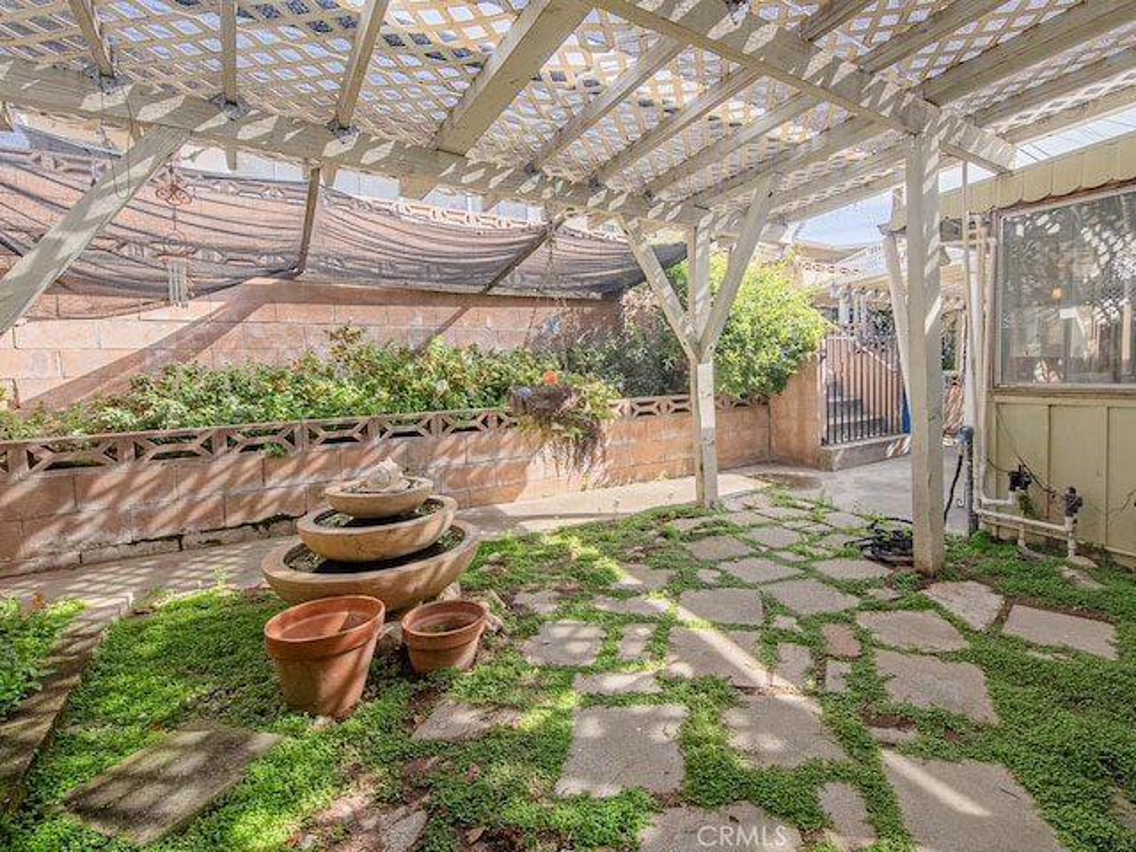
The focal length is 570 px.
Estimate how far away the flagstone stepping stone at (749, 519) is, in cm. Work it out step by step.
Edge pixels: (727, 516), (771, 521)
Physical size ~ 36.7 cm
Apparent size = sqrt((771 - 727)**2 + (521 - 516)**2) = 44 px
Distance = focal length * physical size / apparent size = 570 * 36.7 / 44 = 475.4 cm
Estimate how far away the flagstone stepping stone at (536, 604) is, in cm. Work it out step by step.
Edge pixels: (512, 604), (558, 604)
Physical size ~ 26.0 cm
Apparent size = 558 - 512 = 46 px
Distance = focal length * physical size / apparent size = 570 * 26.0 / 46 = 322.2 cm
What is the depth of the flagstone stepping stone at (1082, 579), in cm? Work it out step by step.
Edge pixels: (1060, 567), (1103, 587)
Physical size ~ 26.2 cm
Apparent size = sqrt((1103 - 1060)**2 + (587 - 567)**2) = 47 px
Distance = focal length * physical size / apparent size = 570 * 26.2 / 47 = 317.7 cm
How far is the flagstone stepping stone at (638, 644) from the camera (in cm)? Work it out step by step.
Edge pixels: (618, 657), (654, 626)
Physical size ~ 22.3 cm
Apparent size = sqrt((654 - 618)**2 + (657 - 626)**2) = 48 px
Distance = focal length * physical size / apparent size = 570 * 22.3 / 48 = 264.8 cm
